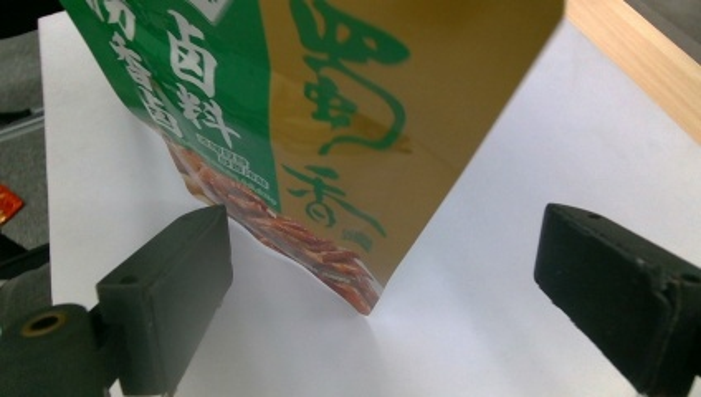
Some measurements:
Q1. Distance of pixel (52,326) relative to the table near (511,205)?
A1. ~27.0cm.

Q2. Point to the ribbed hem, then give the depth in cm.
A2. I can't find the ribbed hem in this picture.

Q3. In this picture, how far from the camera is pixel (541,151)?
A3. ~28.6cm.

